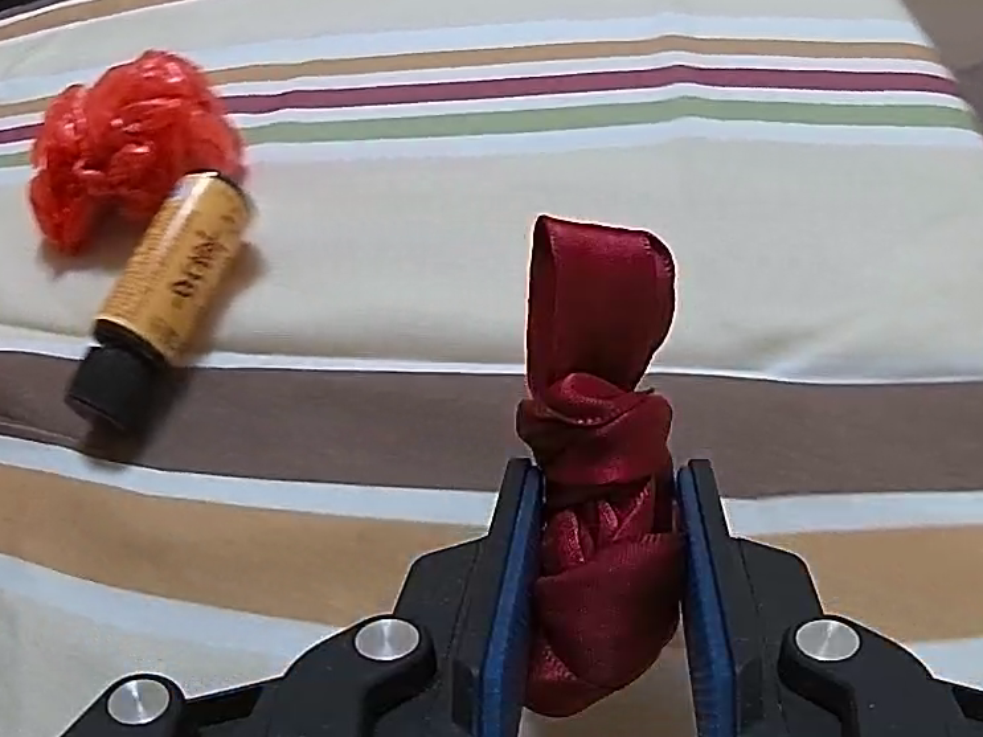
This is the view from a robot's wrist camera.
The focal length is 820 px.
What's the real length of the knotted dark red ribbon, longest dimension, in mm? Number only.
66
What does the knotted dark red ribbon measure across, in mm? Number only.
19
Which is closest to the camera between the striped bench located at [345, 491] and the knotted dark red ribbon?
knotted dark red ribbon
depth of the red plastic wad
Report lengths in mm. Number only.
194
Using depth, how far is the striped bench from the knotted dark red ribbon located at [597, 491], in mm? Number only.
74
